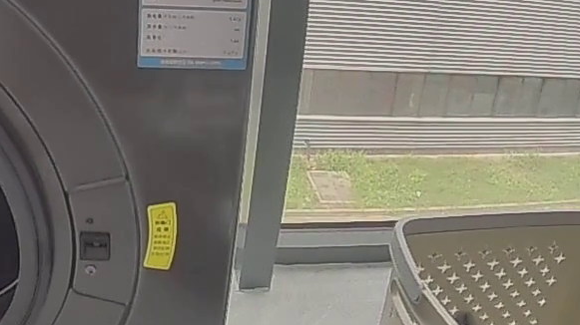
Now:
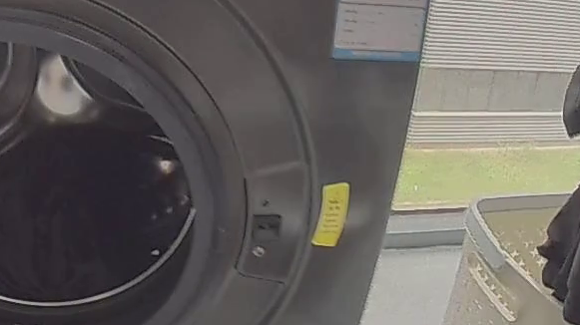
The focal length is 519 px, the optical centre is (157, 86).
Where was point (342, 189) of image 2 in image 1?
[169, 209]
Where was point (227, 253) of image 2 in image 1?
[59, 270]
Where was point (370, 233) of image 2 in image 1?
[212, 257]
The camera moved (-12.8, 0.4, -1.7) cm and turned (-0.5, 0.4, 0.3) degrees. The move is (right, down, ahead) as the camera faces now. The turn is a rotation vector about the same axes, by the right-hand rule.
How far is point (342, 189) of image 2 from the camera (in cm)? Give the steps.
Same point in image 1: (169, 209)
Lens distortion: too large to triangulate
Depth ≈ 36.2 cm
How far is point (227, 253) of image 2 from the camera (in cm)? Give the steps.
Same point in image 1: (59, 270)
Lens distortion: too large to triangulate
Depth ≈ 38.5 cm
